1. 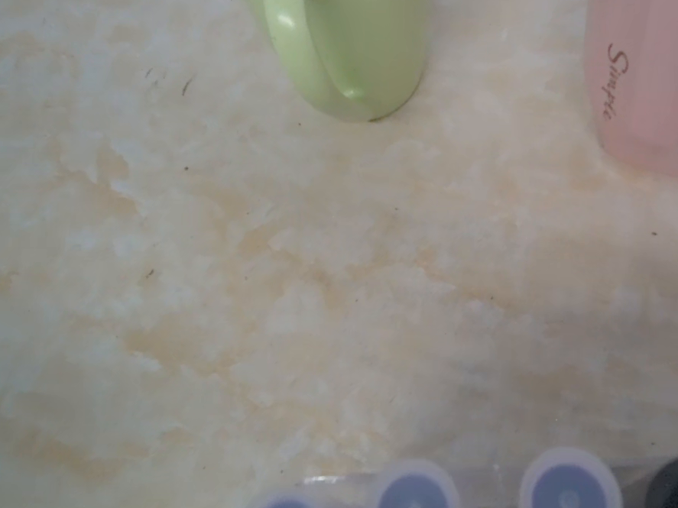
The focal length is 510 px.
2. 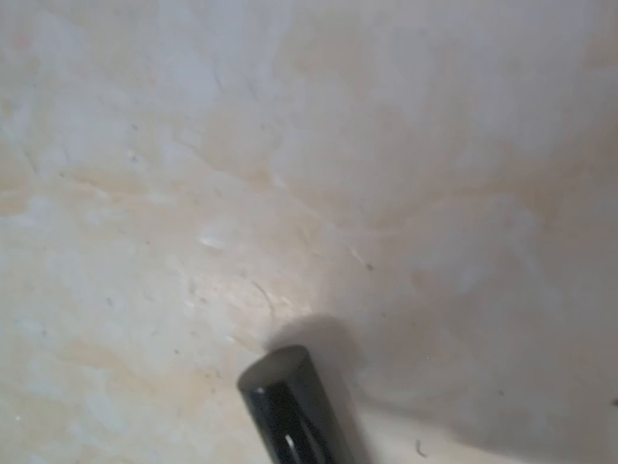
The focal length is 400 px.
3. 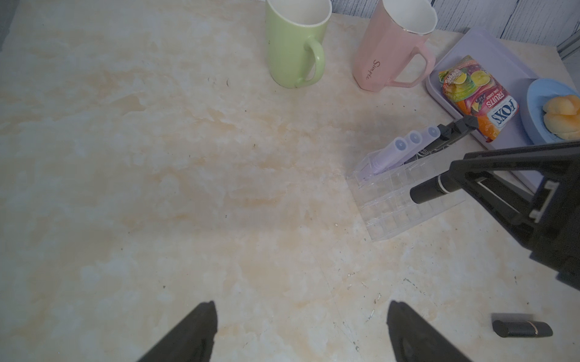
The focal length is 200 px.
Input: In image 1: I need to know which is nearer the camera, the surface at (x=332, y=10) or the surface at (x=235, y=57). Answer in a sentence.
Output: Between the surface at (x=332, y=10) and the surface at (x=235, y=57), the one closer to the camera is the surface at (x=332, y=10).
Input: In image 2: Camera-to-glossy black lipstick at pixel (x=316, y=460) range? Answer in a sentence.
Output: Relative to the camera, the glossy black lipstick at pixel (x=316, y=460) sits at a depth of 9.4 centimeters.
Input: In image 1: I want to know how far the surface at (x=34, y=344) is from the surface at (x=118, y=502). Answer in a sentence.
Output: Between the surface at (x=34, y=344) and the surface at (x=118, y=502), the distance is 8.4 centimeters.
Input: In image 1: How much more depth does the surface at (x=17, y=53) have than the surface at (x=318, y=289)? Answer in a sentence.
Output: The depth of the surface at (x=17, y=53) minus the depth of the surface at (x=318, y=289) comes out to 13.0 centimeters.
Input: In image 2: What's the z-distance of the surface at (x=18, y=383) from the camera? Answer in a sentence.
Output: From where the picture was taken, the surface at (x=18, y=383) is about 13.9 centimeters away.
